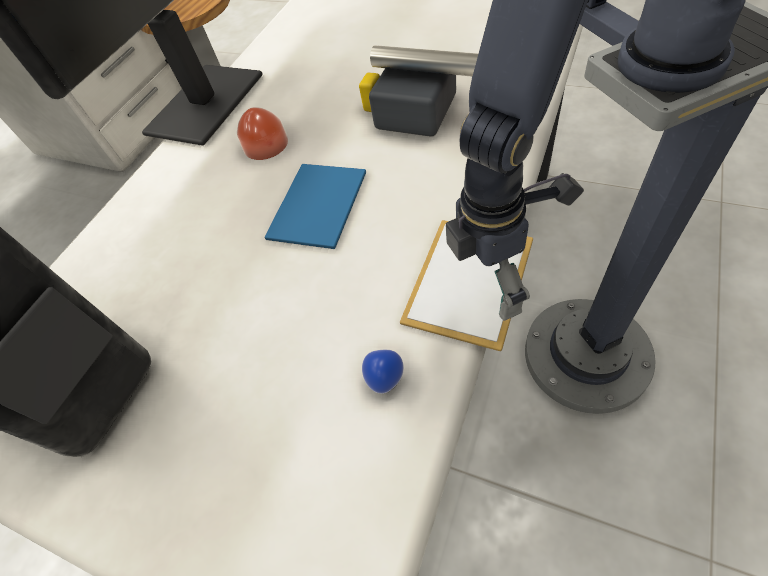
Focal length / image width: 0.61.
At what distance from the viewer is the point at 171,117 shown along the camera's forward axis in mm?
1133

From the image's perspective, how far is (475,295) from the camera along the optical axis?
748mm

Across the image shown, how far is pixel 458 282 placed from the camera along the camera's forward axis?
766 millimetres

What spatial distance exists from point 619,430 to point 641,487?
0.493ft

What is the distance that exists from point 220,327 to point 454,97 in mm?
695

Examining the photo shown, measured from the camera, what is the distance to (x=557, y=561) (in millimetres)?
1179

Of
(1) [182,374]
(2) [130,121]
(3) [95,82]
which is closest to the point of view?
(1) [182,374]

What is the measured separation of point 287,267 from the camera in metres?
0.85

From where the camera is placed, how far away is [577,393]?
135.9cm

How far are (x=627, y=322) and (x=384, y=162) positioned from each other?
30.11 inches

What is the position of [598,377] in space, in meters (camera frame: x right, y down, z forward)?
(0.598, 0.249, 1.336)

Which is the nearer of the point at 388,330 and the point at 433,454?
the point at 433,454

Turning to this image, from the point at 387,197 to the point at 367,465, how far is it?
49.1 centimetres

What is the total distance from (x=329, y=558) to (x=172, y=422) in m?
0.31

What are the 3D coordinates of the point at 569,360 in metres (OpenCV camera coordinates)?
(0.522, 0.204, 1.349)

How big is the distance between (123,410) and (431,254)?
1.776 feet

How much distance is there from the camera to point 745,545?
1.15 m

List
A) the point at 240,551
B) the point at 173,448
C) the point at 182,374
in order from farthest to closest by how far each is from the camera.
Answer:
the point at 182,374, the point at 173,448, the point at 240,551

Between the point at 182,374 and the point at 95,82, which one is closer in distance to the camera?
the point at 182,374

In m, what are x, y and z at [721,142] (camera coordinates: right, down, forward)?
(0.534, -0.230, 0.758)

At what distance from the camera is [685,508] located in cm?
120.5

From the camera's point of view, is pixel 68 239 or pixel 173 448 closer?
pixel 173 448

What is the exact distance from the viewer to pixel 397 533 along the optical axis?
1.921 feet
